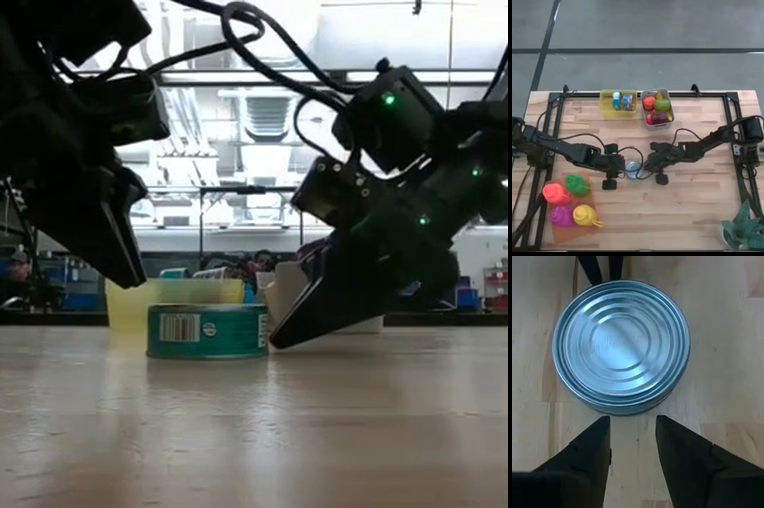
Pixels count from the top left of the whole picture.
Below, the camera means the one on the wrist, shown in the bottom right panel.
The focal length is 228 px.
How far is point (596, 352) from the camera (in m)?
0.13
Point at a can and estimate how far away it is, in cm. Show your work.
Location: (620, 346)
Endpoints: (581, 400), (660, 291)
Size in pixels = √((660 - 581)² + (400 - 291)²) = 135 px
Real size ≈ 8.1 cm
Distance = focal length × real size / size in pixels = 228 × 8.1 / 135 = 13.7 cm
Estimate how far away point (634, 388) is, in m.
0.12
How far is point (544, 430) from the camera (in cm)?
15.7
